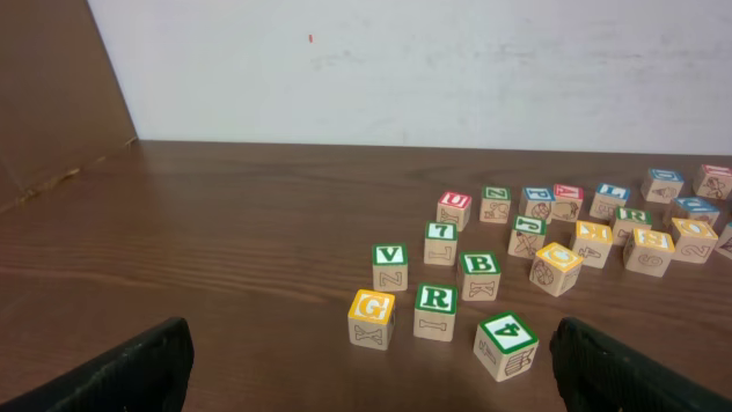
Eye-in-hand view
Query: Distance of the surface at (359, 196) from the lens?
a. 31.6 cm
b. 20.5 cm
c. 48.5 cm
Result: c.
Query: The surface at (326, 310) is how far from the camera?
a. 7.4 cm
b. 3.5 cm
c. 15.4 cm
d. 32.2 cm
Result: d.
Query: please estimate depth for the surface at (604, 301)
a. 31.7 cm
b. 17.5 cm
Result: a.
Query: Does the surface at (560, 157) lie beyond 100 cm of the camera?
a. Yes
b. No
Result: b.
